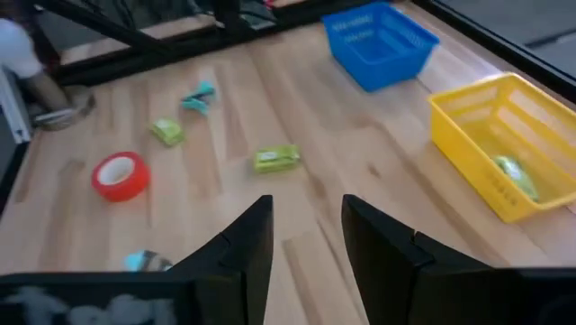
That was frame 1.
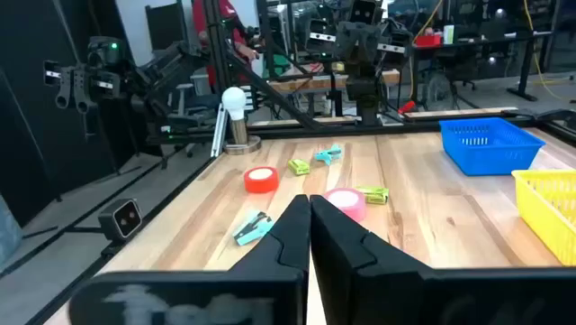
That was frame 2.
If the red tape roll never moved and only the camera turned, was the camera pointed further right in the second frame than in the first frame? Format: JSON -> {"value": "no"}
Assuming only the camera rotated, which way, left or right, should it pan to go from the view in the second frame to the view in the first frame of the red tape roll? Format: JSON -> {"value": "right"}
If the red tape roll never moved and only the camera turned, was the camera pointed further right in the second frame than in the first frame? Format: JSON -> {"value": "no"}
